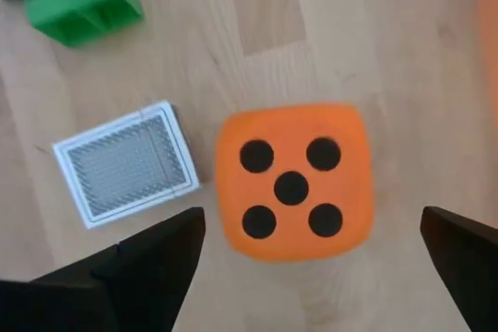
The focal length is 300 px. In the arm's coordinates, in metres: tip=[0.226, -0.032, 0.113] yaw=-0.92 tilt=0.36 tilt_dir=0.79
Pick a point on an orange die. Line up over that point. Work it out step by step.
Orange die: at (295, 180)
Where the gripper would land: (309, 205)
Error right in the image ≈ -0.007 m
Error up in the image ≈ 0.013 m
Image right, in the arm's axes = (cos(yaw), sin(yaw)) = (cos(-0.92), sin(-0.92)) = (0.606, -0.796)
Image up, in the arm's axes = (-sin(yaw), cos(yaw)) = (0.796, 0.606)
Move = error right * image right + error up * image up = -0.007 * (0.606, -0.796) + 0.013 * (0.796, 0.606) = (0.006, 0.013) m
Goal = tip + move = (0.226, -0.032) + (0.006, 0.013) = (0.232, -0.019) m
Length of the move = sqrt(0.006^2 + 0.013^2) = 0.014 m
Already lined up (within 0.02 m)? 0.014 < 0.02, so yes
